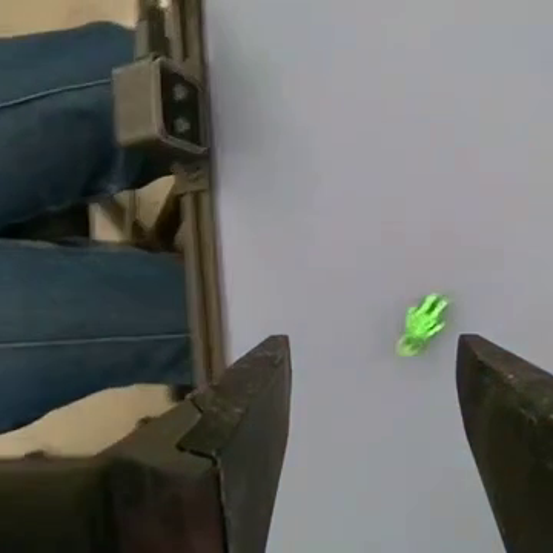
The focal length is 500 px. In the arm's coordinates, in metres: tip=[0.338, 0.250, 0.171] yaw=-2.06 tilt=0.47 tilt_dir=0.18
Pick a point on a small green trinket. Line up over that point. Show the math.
Small green trinket: at (424, 324)
Spot straight below the gripper: (442, 312)
Gap right in the picture ≈ -0.009 m
Gap up in the picture ≈ -0.006 m
Picture right, in the arm's axes = (cos(yaw), sin(yaw)) = (cos(-2.06), sin(-2.06)) = (-0.470, -0.883)
Picture up, in the arm's axes = (-sin(yaw), cos(yaw)) = (0.883, -0.470)
Move = gap right × picture right + gap up × picture up = -0.009 × (-0.470, -0.883) + (-0.006) × (0.883, -0.470) = (-0.001, 0.011) m
Goal = tip + move = (0.338, 0.250) + (-0.001, 0.011) = (0.337, 0.261) m
Length of the move = √((-0.001)² + 0.011²) = 0.011 m
Already lined up (within 0.02 m)? 0.011 < 0.02, so yes
